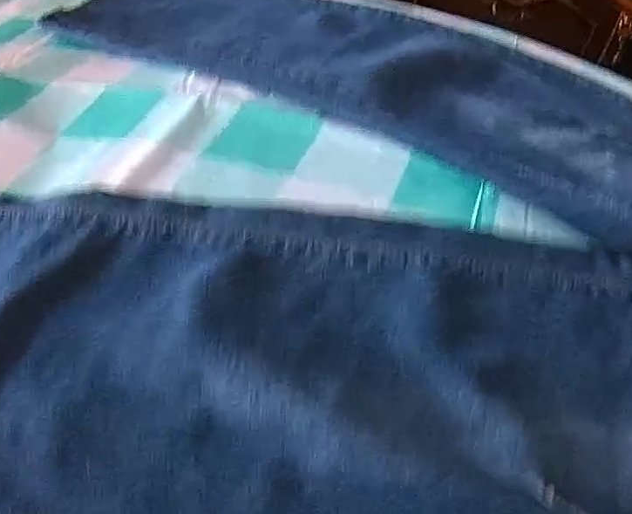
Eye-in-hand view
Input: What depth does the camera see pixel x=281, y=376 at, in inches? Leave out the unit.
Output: 8.0
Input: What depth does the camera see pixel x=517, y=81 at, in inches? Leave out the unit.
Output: 16.0
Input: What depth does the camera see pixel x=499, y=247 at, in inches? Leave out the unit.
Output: 10.6
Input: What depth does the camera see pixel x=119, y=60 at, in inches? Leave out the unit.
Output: 16.1
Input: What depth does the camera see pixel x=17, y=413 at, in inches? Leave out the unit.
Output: 7.7
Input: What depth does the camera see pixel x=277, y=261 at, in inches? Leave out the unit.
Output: 9.8
